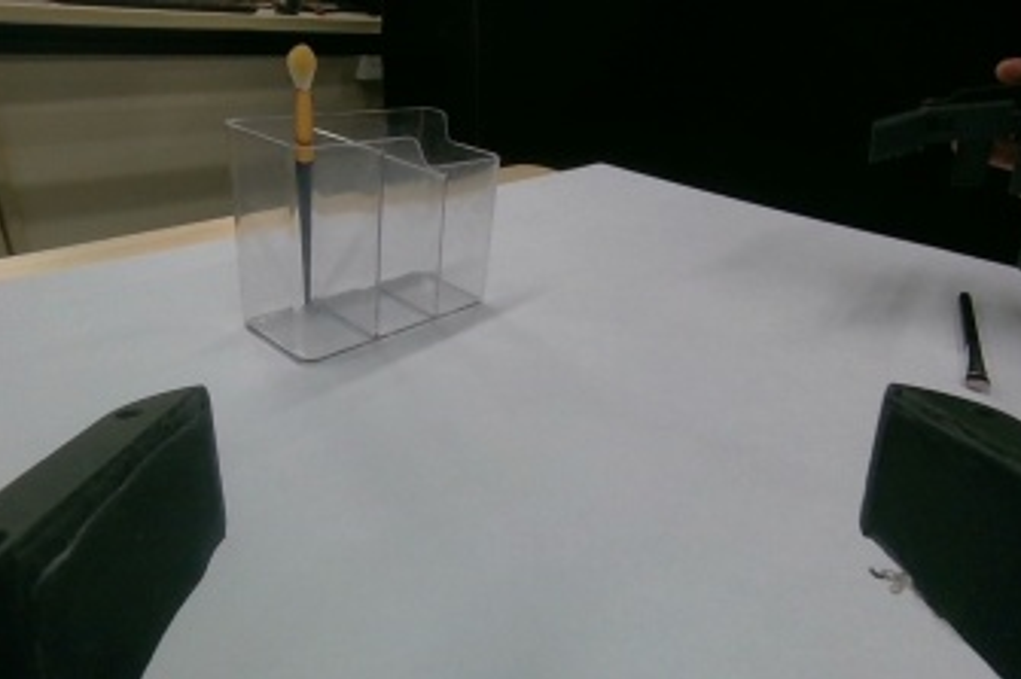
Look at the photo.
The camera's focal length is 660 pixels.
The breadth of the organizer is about 12.9 centimetres.
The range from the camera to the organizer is 29.9 centimetres.
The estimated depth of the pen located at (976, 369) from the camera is 36.3 centimetres.
